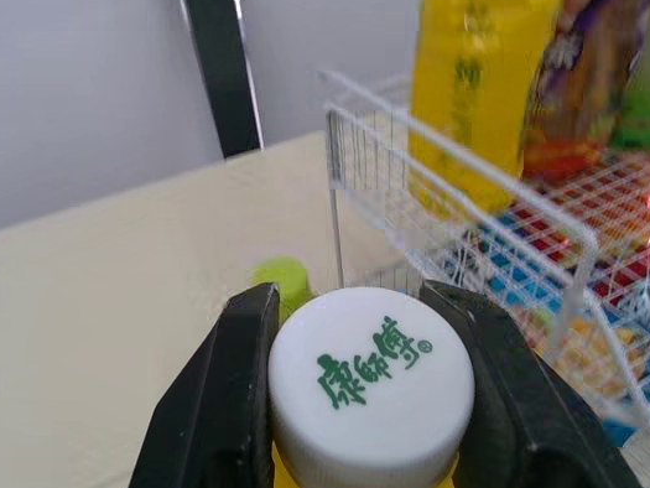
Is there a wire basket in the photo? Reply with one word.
Yes
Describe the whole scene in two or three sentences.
A black gripper holds an item with a round white cap printed with green Chinese characters, above a cream-coloured surface. Behind it is a light green cap, and to the right a white wire basket stands near colourful packages, including a tall yellow one. A pale grey wall with a dark vertical strip is in the background.
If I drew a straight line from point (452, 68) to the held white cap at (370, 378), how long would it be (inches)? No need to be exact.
About 7 inches.
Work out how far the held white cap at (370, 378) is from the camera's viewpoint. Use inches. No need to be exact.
I'd say 3 inches.
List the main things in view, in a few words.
White-capped bottle, black gripper, green cap, wire basket, colourful packages
